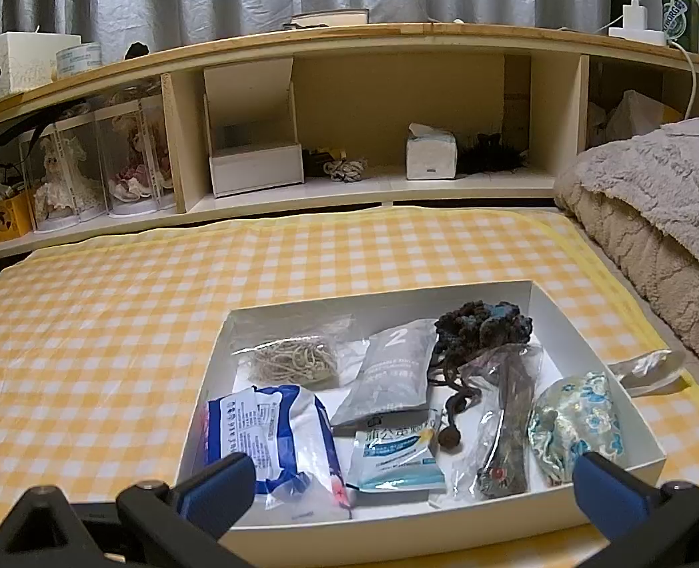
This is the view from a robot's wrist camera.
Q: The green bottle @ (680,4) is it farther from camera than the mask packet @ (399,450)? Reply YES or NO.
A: YES
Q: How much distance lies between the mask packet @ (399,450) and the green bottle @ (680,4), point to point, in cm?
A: 108.1 cm
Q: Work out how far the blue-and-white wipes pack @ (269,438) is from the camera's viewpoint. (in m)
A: 0.325 m
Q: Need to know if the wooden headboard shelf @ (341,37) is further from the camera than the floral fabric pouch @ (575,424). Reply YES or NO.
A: YES
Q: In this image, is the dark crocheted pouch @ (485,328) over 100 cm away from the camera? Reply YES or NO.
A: NO
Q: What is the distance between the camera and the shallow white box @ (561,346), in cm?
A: 43.6 cm
